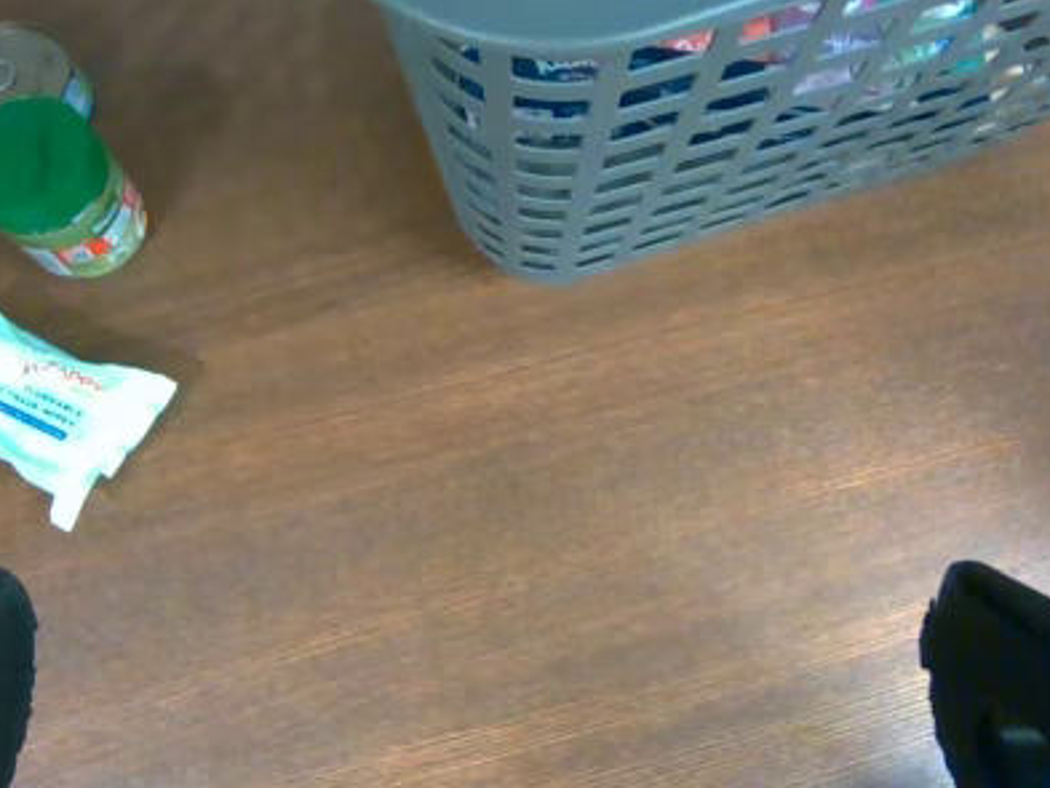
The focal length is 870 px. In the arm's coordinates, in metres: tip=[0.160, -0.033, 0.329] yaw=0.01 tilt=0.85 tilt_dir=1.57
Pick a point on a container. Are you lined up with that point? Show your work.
Container: at (41, 177)
Where the gripper would land if lowered vertically: (496, 658)
Offset right in the image ≈ -0.222 m
Offset up in the image ≈ 0.211 m
Image right, in the arm's axes = (cos(yaw), sin(yaw)) = (cos(0.01), sin(0.01)) = (1.000, 0.010)
Image up, in the arm's axes = (-sin(yaw), cos(yaw)) = (-0.010, 1.000)
Move = offset right · image right + offset up · image up = -0.222 · (1.000, 0.010) + 0.211 · (-0.010, 1.000) = (-0.224, 0.209) m
Target = tip + move = (0.160, -0.033) + (-0.224, 0.209) = (-0.064, 0.176) m
Distance to move = √((-0.224)² + 0.209²) = 0.306 m
Lined up (within 0.02 m)? 0.306 ≥ 0.02, so no
